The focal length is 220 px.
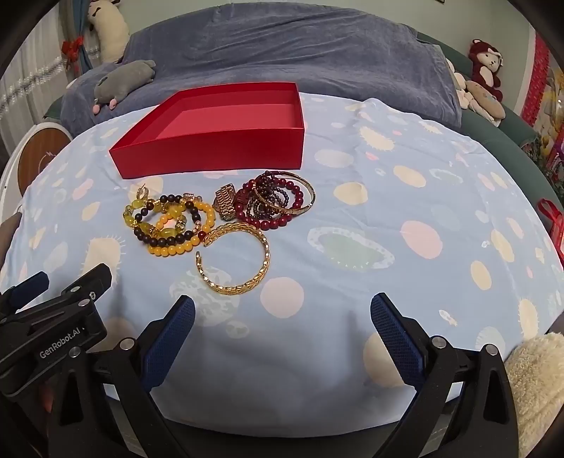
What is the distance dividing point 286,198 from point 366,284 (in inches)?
3.90

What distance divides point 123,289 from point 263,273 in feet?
0.389

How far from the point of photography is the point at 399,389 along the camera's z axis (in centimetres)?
10.1

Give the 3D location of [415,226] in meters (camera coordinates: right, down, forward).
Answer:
(0.129, -0.011, 0.187)

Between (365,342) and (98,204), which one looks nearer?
(365,342)

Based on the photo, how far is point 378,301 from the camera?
0.104 m

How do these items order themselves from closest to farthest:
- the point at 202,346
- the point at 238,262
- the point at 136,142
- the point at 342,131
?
the point at 202,346
the point at 238,262
the point at 136,142
the point at 342,131

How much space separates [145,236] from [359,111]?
40.8 cm

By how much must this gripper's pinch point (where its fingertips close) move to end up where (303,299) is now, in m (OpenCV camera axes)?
(0.013, 0.006, 0.015)

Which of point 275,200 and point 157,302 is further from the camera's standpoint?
point 275,200

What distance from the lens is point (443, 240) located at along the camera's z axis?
0.177 metres

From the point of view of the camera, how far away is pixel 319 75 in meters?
0.785

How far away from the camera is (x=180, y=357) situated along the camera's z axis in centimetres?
11.5

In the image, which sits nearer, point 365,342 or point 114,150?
point 365,342

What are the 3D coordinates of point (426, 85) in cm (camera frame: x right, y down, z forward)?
(82.2, -86.9, 81.7)

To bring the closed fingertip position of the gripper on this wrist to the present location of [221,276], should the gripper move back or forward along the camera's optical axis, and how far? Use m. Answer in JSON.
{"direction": "forward", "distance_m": 0.024}

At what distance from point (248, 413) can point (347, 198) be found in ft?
0.647

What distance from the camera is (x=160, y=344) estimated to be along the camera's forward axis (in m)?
0.068

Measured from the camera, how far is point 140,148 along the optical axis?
19.7 centimetres

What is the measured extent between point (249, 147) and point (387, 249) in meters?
0.164

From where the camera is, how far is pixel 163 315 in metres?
0.132

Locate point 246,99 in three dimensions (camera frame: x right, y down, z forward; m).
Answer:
(-0.073, -0.270, 0.365)

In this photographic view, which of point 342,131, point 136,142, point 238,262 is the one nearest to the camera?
point 238,262

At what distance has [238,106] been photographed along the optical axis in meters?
0.369

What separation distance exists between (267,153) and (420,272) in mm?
185

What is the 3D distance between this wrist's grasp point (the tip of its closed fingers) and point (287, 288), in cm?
2.0

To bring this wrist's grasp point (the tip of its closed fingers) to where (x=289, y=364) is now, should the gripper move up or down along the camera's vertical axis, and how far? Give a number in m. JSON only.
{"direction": "down", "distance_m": 0.041}
